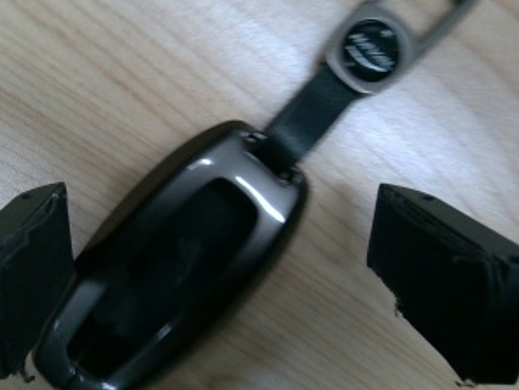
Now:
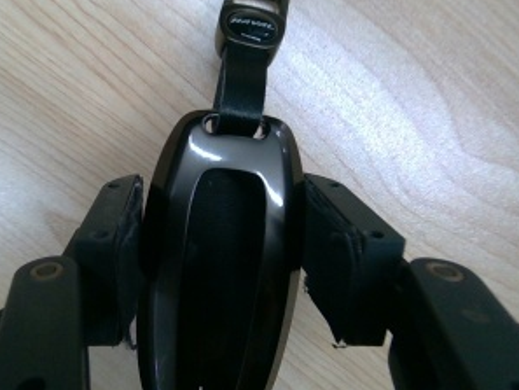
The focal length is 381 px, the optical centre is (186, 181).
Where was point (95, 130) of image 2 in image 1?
[116, 156]
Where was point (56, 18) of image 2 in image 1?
[59, 11]
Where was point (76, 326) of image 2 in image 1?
on the gripper
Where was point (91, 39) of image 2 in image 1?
[107, 36]
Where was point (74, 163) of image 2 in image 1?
[89, 202]
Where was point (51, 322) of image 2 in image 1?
on the gripper
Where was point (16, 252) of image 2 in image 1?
hidden
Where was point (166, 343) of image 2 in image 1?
out of view
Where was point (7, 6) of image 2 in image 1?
out of view
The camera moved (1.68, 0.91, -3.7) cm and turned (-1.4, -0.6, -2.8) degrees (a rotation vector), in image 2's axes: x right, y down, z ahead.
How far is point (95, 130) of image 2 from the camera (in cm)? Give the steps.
Match in image 1: (116, 156)
Lens distortion: small
Without the rotation = (116, 156) rotated by (1.4, 0.6, 2.8) degrees = (122, 143)
Shift in x = 122 − 95 = 27 px
Pixels from centre = 122 − 186 = -64 px
Depth = (focal length × move right − pixels from centre × move ahead) ÷ shift = (381 × 1.68 − (-64) × (-3.7)) ÷ 27 = (640.08 − 236.8) ÷ 27 = 403.28 ÷ 27 = 14.9 cm
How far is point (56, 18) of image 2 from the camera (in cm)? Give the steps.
Match in image 1: (59, 11)
Lens distortion: small
Without the rotation = (59, 11) rotated by (1.4, 0.6, 2.8) degrees = (71, -6)
Shift in y = -6 − 18 = -24 px
Pixels from centre = -6 − 181 = -187 px
Depth = (focal length × move down − pixels from centre × move ahead) ÷ shift = (381 × 0.91 − (-187) × (-3.7)) ÷ (-24) = (346.71 − 691.9) ÷ (-24) = -345.19 ÷ (-24) = 14.4 cm
